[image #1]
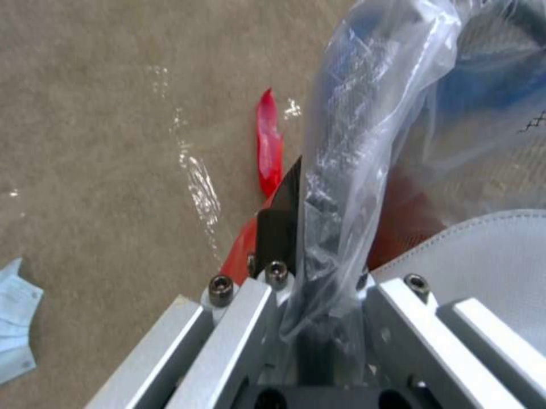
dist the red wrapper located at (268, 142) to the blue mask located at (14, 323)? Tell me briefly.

They're about 44.5 centimeters apart.

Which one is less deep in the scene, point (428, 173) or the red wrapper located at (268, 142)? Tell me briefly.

Point (428, 173) is nearer the lens.

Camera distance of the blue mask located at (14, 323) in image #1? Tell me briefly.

Close to 36.3 centimeters.

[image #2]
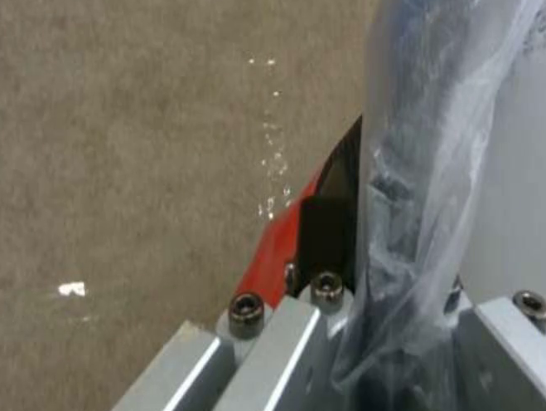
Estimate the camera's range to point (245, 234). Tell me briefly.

The depth is 49.7 centimeters.

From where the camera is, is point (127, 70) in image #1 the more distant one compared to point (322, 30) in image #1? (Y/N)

N

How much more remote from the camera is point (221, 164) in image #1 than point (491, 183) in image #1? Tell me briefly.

Estimated 39.5 centimeters.

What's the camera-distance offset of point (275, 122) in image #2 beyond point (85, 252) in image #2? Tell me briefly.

Point (275, 122) in image #2 is 9.4 centimeters farther back.

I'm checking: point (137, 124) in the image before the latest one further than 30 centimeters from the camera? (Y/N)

Y

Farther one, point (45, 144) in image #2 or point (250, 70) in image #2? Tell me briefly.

The more distant is point (250, 70) in image #2.

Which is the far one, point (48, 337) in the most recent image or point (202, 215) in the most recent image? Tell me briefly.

Point (202, 215) in the most recent image is further.

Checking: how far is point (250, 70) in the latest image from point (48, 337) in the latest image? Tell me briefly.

Around 35.2 centimeters.

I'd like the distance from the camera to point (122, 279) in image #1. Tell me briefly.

Roughly 43.8 centimeters.

